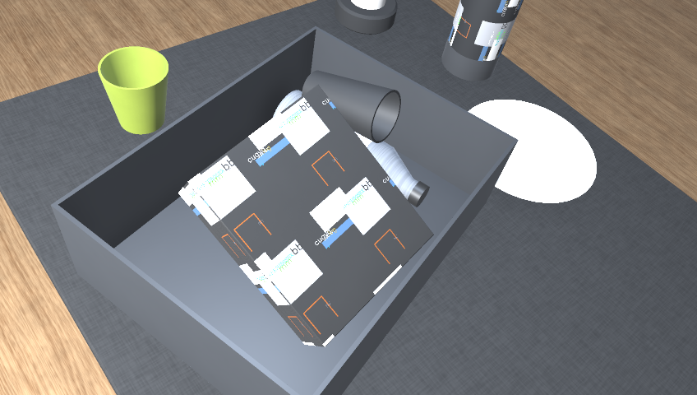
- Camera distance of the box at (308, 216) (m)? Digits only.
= 0.540
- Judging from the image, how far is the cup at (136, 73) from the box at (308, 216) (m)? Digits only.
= 0.377
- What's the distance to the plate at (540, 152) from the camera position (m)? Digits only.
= 0.856
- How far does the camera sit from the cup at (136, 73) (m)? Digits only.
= 0.770
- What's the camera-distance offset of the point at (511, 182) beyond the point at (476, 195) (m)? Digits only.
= 0.175
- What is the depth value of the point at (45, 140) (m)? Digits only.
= 0.743
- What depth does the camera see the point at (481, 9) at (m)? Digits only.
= 0.851
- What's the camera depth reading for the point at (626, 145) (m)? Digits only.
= 2.048
